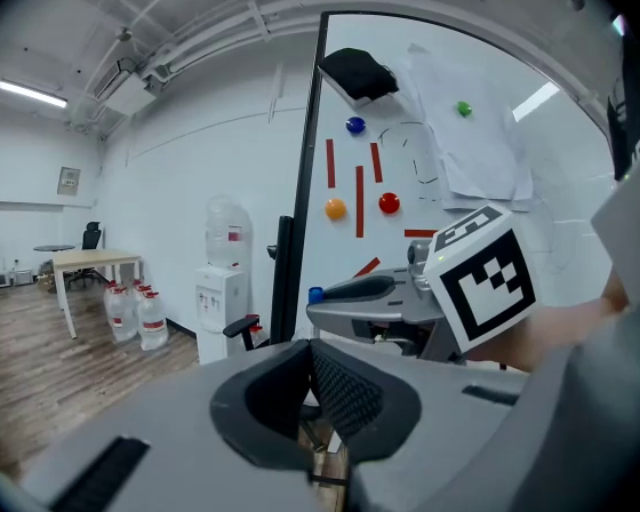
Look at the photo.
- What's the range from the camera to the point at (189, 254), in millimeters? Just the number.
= 1343
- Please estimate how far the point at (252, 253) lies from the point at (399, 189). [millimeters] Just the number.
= 1173
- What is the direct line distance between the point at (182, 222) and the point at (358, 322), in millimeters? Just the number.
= 1837
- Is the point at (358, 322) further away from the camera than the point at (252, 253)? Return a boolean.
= False
